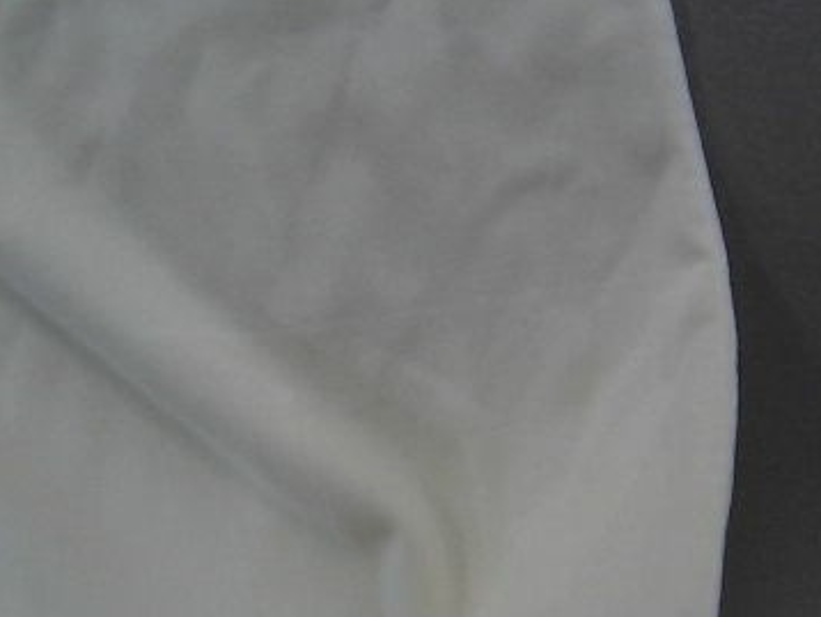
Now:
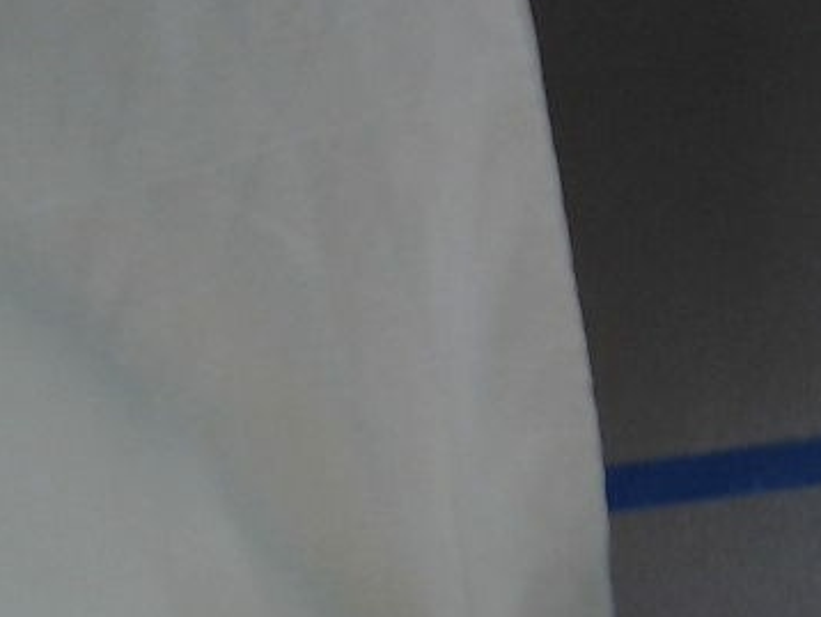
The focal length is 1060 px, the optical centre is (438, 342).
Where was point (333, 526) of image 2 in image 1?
out of view
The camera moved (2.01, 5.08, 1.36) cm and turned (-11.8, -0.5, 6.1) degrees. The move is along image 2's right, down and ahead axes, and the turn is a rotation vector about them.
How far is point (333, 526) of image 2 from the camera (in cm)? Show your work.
Same point in image 1: out of view, so can't triangulate
Depth ≈ 19.9 cm
